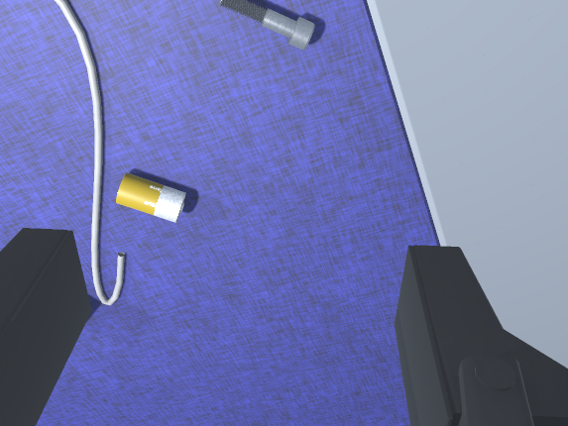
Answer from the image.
Question: Assess if the battery at (151, 197) is at a larger distance from the camera than the bolt at (272, 20).
Options: No | Yes
Answer: Yes

Question: How far does the spot at pixel (550, 276) lie from the point of view of this shot?
Options: 9292 millimetres | 4964 millimetres | 2651 millimetres | 1416 millimetres
Answer: 1416 millimetres

Question: Is the spot at pixel (139, 74) more remote from the camera than the spot at pixel (93, 343)?
Options: Yes | No
Answer: No

Question: Tell me how far into the scene the spot at pixel (362, 132) sits, measured from the camera.
Options: 421 millimetres | 774 millimetres
Answer: 421 millimetres

Question: What's the 3D distance the battery at (151, 197) to the bolt at (272, 20)?
Options: 168 millimetres | 312 millimetres
Answer: 168 millimetres

Question: Where along the depth axis is the spot at pixel (156, 422), counting from the camera?
Options: 1017 millimetres | 411 millimetres | 261 millimetres | 647 millimetres
Answer: 647 millimetres

